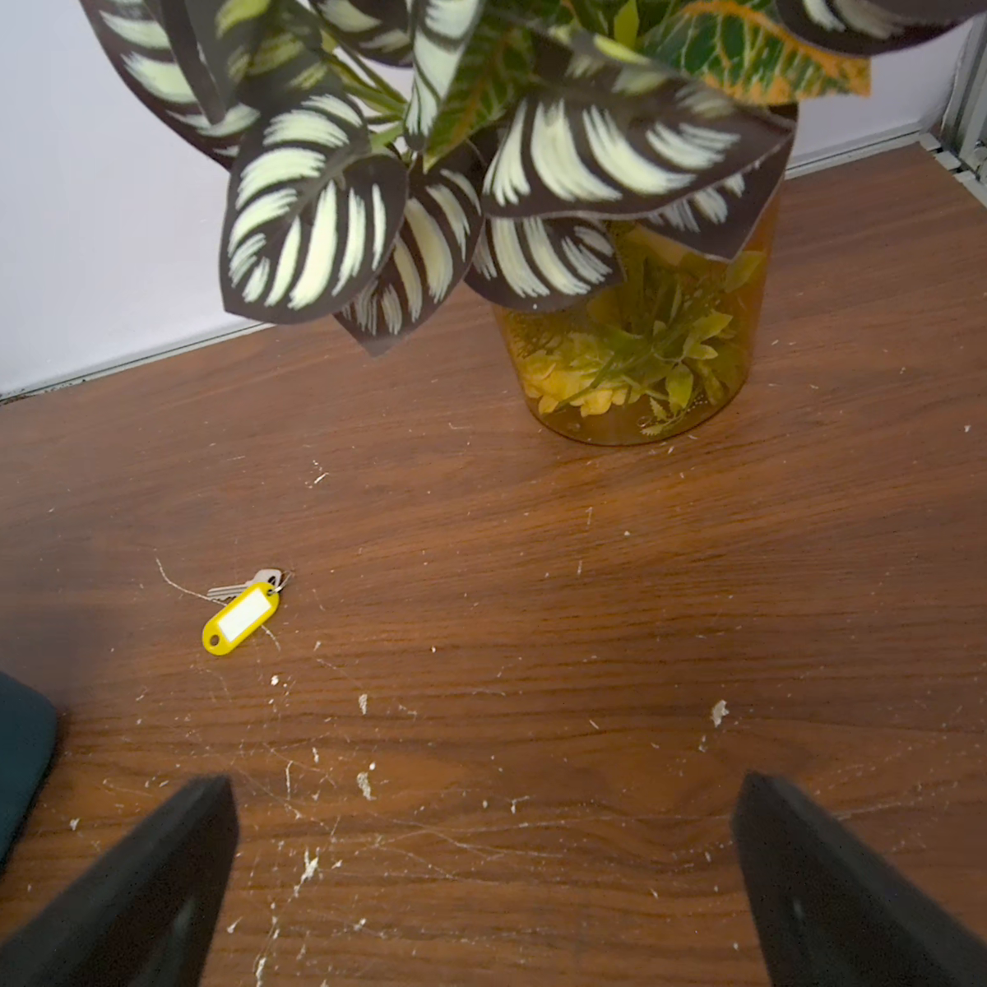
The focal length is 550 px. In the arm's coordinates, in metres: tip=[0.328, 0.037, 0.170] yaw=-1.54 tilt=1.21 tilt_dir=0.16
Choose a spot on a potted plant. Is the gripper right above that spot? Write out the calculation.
Potted plant: at (630, 340)
Spot straight below the gripper: (609, 931)
Offset right in the image ≈ 0.054 m
Offset up in the image ≈ 0.208 m
Image right, in the arm's axes = (cos(yaw), sin(yaw)) = (cos(-1.54), sin(-1.54)) = (0.031, -1.000)
Image up, in the arm's axes = (-sin(yaw), cos(yaw)) = (1.000, 0.031)
Move = offset right × image right + offset up × image up = 0.054 × (0.031, -1.000) + 0.208 × (1.000, 0.031) = (0.210, -0.048) m
Target = tip + move = (0.328, 0.037) + (0.210, -0.048) = (0.538, -0.011) m
Length of the move = √(0.210² + (-0.048)²) = 0.215 m
Lined up (within 0.02 m)? 0.215 ≥ 0.02, so no
